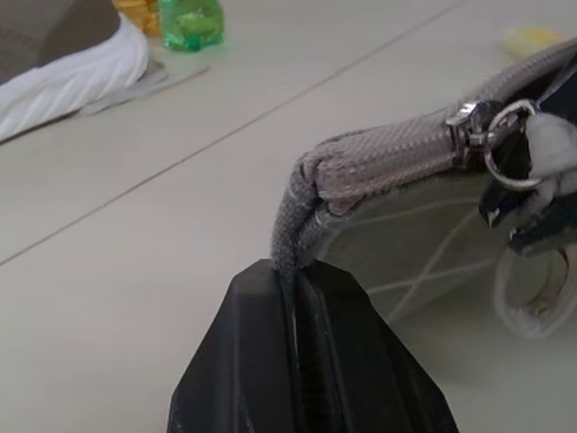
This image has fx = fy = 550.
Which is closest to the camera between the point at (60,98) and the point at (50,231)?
the point at (50,231)

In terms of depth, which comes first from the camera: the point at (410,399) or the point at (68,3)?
the point at (410,399)

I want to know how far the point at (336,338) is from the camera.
69 mm

